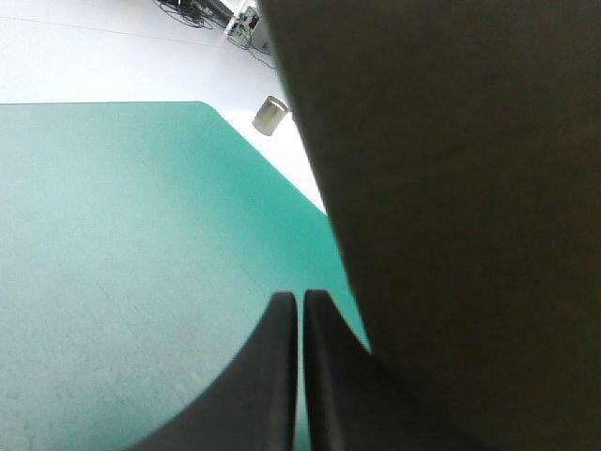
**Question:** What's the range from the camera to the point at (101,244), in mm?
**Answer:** 468

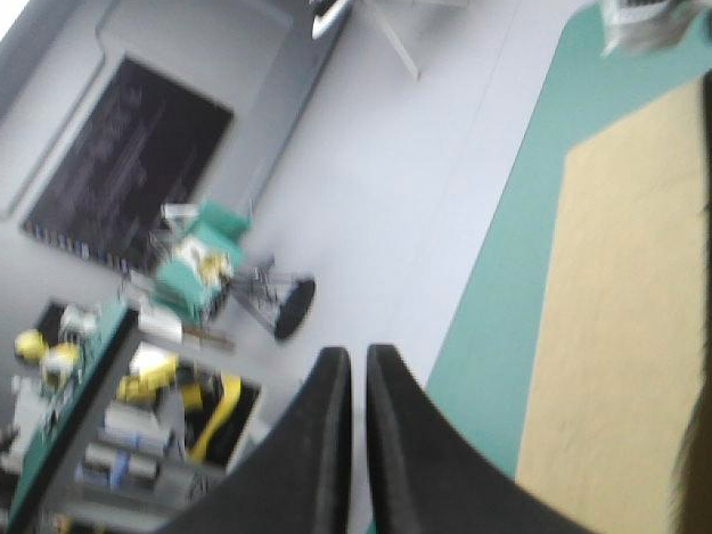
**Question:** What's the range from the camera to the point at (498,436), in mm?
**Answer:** 560

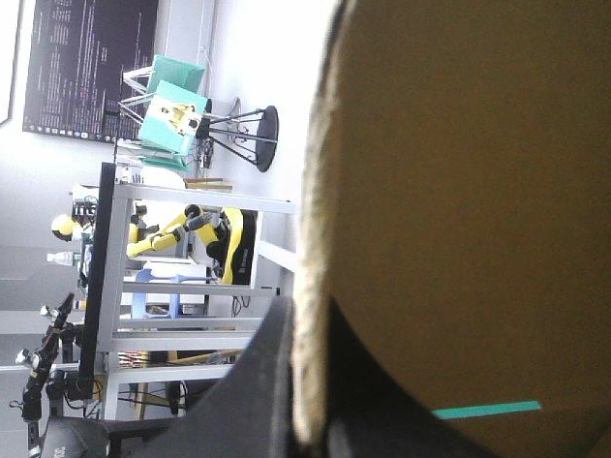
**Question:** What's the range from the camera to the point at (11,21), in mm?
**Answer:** 4449

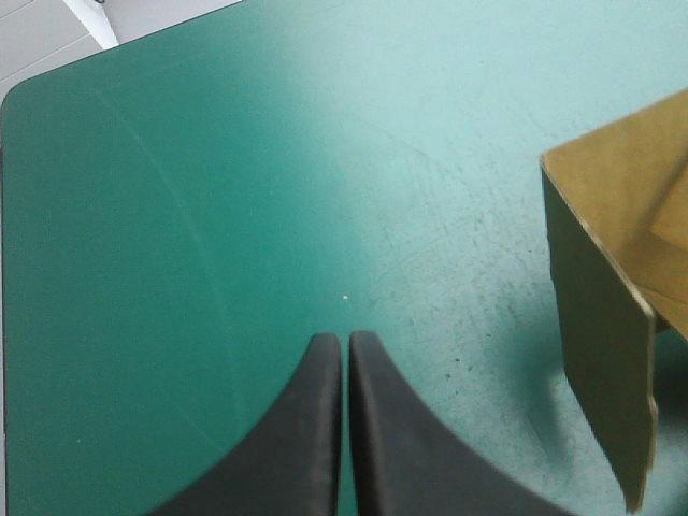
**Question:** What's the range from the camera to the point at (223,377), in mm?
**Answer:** 414

